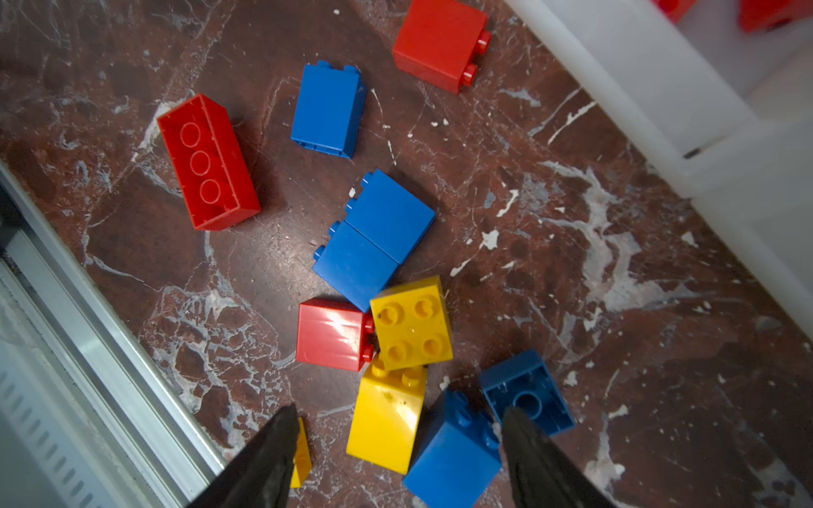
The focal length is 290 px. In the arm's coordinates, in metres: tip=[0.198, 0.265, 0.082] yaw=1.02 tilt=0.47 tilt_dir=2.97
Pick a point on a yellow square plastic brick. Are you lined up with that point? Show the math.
Yellow square plastic brick: pixel (391, 390)
Going straight down, the gripper lands at: (408, 370)
Error right in the picture ≈ -0.010 m
Error up in the picture ≈ -0.013 m
Picture right, in the arm's axes = (cos(yaw), sin(yaw)) = (cos(1.02), sin(1.02)) = (0.523, 0.852)
Picture up, in the arm's axes = (-sin(yaw), cos(yaw)) = (-0.852, 0.523)
Move = error right · picture right + error up · picture up = -0.010 · (0.523, 0.852) + (-0.013) · (-0.852, 0.523) = (0.006, -0.015) m
New position = tip + move = (0.198, 0.265) + (0.006, -0.015) = (0.204, 0.250) m
Distance to move = √(0.006² + (-0.015)²) = 0.016 m
Lined up (within 0.02 m)? 0.016 < 0.02, so yes
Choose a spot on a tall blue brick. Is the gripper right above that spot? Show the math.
Tall blue brick: pixel (455, 466)
Going straight down, the gripper lands at: (408, 370)
Error right in the picture ≈ 0.022 m
Error up in the picture ≈ -0.045 m
Picture right, in the arm's axes = (cos(yaw), sin(yaw)) = (cos(1.02), sin(1.02)) = (0.523, 0.852)
Picture up, in the arm's axes = (-sin(yaw), cos(yaw)) = (-0.852, 0.523)
Move = error right · picture right + error up · picture up = 0.022 · (0.523, 0.852) + (-0.045) · (-0.852, 0.523) = (0.050, -0.005) m
New position = tip + move = (0.198, 0.265) + (0.050, -0.005) = (0.248, 0.260) m
Distance to move = √(0.050² + (-0.005)²) = 0.050 m
Lined up (within 0.02 m)? 0.050 ≥ 0.02, so no
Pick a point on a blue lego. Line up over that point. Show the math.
Blue lego: pixel (331, 90)
Going straight down, the gripper lands at: (408, 370)
Error right in the picture ≈ -0.044 m
Error up in the picture ≈ 0.131 m
Picture right, in the arm's axes = (cos(yaw), sin(yaw)) = (cos(1.02), sin(1.02)) = (0.523, 0.852)
Picture up, in the arm's axes = (-sin(yaw), cos(yaw)) = (-0.852, 0.523)
Move = error right · picture right + error up · picture up = -0.044 · (0.523, 0.852) + 0.131 · (-0.852, 0.523) = (-0.135, 0.031) m
New position = tip + move = (0.198, 0.265) + (-0.135, 0.031) = (0.063, 0.296) m
Distance to move = √((-0.135)² + 0.031²) = 0.139 m
Lined up to begin with (within 0.02 m)? 0.139 ≥ 0.02, so no
